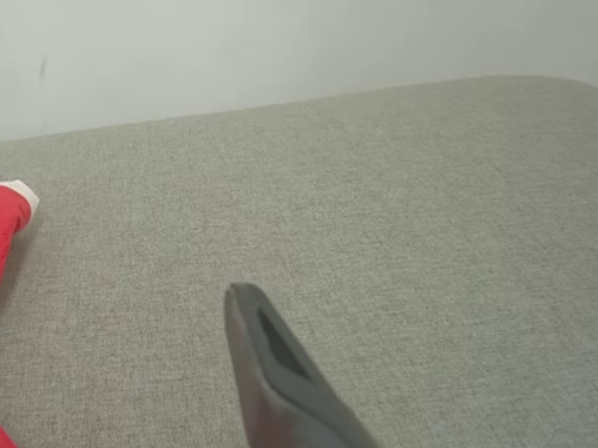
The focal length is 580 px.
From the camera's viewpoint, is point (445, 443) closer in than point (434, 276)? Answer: yes
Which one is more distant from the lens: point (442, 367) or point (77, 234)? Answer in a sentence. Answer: Point (77, 234) is further away.
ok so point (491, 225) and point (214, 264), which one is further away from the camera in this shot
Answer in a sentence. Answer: Point (491, 225) is the farther one.
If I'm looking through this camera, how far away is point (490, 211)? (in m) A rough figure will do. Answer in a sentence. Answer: The depth is 0.31 m.
